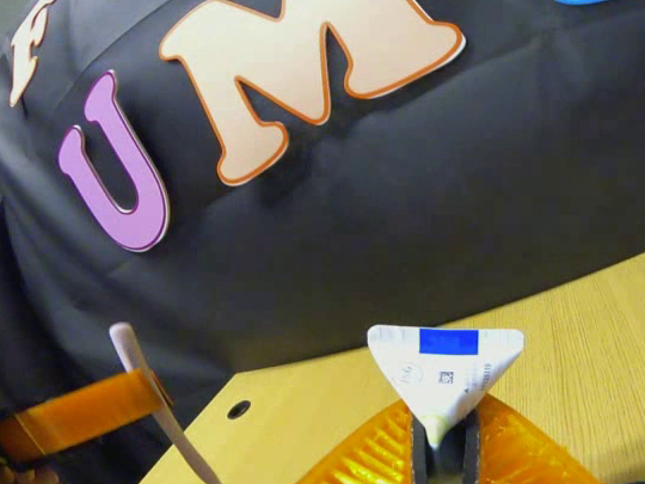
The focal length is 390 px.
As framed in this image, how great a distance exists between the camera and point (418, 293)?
1.630 ft

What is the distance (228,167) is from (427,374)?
46.8 cm

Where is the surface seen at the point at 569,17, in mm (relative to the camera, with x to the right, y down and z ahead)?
(245, -288, 289)

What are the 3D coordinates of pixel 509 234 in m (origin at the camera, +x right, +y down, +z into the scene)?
(0.219, -0.009, 0.415)

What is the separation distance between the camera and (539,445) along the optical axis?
0.277 feet

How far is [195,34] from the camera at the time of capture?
1.549 ft

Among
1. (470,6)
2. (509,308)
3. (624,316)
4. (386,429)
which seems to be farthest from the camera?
(509,308)

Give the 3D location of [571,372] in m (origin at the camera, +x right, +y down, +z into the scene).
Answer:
(0.214, 0.139, 0.275)

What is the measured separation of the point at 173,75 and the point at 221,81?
101mm

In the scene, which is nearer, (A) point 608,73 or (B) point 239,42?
(A) point 608,73

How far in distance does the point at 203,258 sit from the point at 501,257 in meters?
0.46

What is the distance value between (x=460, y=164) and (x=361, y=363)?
351 mm

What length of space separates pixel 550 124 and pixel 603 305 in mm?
236

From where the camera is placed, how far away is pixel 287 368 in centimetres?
69.4

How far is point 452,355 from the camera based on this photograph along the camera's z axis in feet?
0.37

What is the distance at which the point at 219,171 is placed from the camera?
1.731ft

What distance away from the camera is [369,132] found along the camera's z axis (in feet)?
1.41

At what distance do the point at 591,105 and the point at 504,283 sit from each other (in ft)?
0.89

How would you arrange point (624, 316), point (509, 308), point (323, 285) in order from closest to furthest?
point (624, 316)
point (509, 308)
point (323, 285)

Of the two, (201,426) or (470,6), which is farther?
(201,426)

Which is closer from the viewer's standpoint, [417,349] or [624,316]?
[417,349]

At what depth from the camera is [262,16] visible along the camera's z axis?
0.43 metres

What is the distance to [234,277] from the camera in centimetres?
61.0
